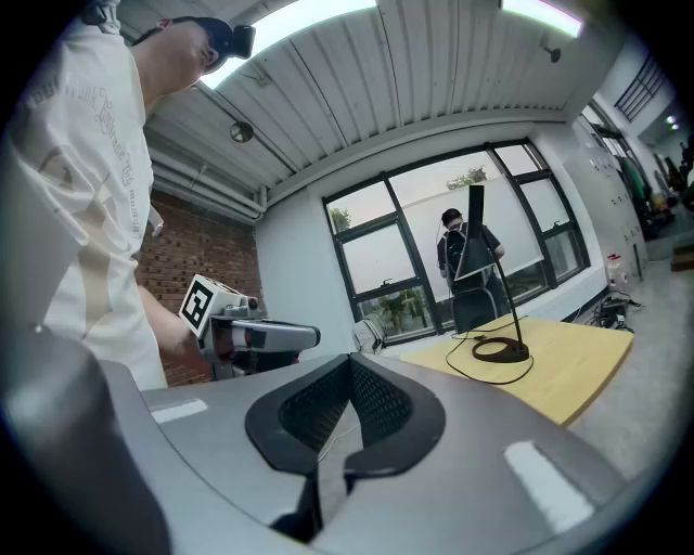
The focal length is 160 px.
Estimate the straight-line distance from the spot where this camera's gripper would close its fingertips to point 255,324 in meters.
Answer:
0.124

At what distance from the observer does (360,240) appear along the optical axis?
7.022 ft

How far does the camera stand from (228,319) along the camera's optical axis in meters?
0.169

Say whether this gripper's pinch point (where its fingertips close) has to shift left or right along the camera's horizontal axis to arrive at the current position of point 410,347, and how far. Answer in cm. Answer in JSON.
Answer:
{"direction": "right", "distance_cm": 69.5}

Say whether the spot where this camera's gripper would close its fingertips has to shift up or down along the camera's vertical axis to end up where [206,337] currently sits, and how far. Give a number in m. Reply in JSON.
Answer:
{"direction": "down", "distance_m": 0.021}

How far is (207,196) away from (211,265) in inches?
31.41

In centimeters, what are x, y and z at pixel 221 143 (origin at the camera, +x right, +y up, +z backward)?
(-133.8, 138.8, -116.8)

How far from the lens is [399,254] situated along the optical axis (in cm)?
196.3

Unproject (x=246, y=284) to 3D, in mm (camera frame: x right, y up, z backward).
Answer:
(-1375, -129, -1985)

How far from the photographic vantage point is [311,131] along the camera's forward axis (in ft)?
4.798

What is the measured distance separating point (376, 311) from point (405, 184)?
1.752m

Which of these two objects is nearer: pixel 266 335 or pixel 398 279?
pixel 266 335

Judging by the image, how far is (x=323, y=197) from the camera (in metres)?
2.337

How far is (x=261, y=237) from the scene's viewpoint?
7.601ft

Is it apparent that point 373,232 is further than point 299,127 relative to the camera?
Yes

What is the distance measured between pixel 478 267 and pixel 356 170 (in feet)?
6.930

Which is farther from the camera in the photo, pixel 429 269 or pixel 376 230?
pixel 376 230

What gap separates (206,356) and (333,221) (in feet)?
7.578

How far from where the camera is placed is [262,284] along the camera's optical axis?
2.227m

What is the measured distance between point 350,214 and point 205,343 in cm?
228.2

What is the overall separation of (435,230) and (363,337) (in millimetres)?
1533

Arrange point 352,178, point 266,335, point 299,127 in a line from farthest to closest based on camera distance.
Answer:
point 352,178 > point 299,127 > point 266,335

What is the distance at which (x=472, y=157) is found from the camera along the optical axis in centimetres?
170.1

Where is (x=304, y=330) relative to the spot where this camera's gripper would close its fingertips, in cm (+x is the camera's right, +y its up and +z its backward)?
(-4.5, -1.2, -7.6)

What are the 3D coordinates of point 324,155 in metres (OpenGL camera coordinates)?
(-0.318, 1.593, -1.873)

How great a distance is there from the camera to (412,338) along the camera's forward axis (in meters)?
1.802

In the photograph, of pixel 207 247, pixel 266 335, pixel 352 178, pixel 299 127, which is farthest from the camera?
pixel 352 178
